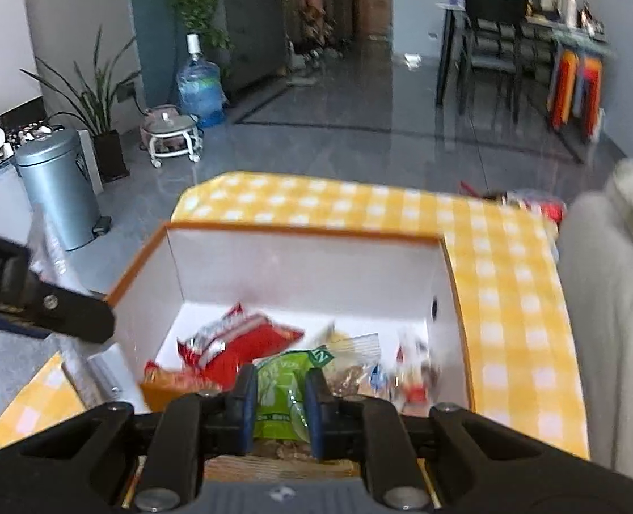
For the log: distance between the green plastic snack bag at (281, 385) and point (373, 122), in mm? It's about 2454 millimetres.
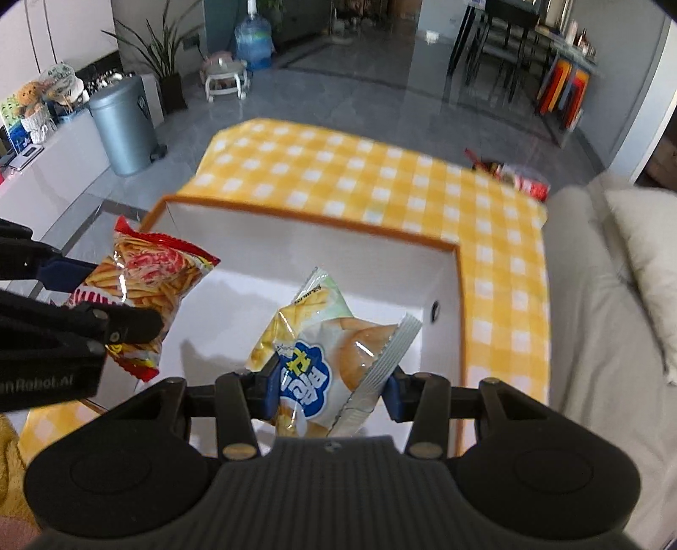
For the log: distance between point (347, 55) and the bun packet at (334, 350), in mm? It's about 2834 millimetres.
